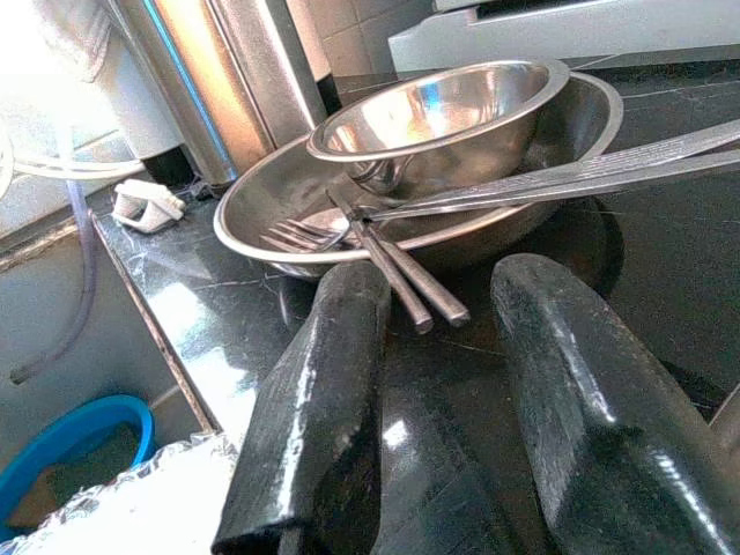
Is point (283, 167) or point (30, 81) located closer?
point (283, 167)

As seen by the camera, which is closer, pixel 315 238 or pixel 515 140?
pixel 515 140

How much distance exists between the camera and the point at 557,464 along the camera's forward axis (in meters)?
0.065

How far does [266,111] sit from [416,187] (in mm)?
176

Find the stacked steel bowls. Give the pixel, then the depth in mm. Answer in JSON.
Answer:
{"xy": [451, 116], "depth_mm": 233}

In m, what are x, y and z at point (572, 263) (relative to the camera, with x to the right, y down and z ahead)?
(0.072, -0.002, 0.163)

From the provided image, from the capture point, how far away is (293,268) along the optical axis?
173mm

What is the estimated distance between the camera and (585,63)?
33.4 cm

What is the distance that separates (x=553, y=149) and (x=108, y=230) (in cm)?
34.2

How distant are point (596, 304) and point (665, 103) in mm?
222

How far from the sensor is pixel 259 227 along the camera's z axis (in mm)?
225

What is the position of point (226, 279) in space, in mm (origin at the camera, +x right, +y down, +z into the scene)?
(-74, 5, 238)

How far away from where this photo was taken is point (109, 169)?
17.06 inches

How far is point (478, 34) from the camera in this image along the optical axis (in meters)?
0.459

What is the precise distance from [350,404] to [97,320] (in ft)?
1.638

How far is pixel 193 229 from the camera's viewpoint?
1.024ft

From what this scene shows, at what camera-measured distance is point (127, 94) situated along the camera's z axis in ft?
1.200

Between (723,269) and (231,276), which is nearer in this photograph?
(723,269)
